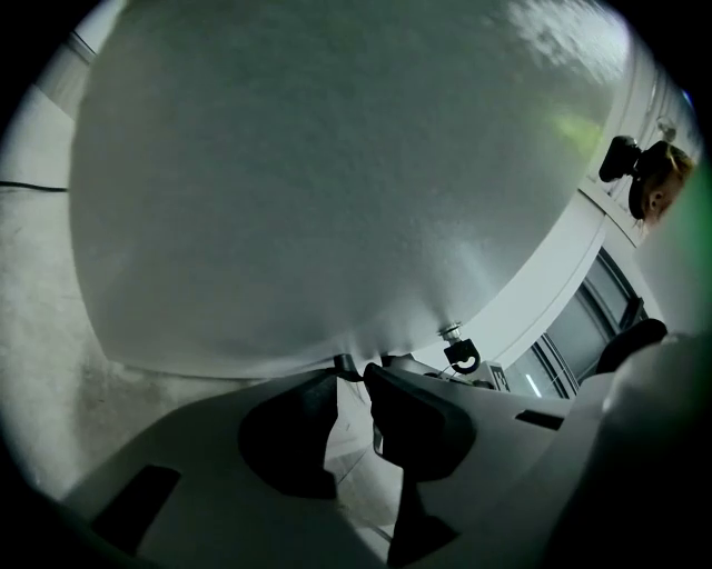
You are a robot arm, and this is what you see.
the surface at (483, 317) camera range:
0.950 m
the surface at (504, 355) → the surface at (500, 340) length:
0.099 m
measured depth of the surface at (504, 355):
0.818 m
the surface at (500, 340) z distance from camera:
0.860 m
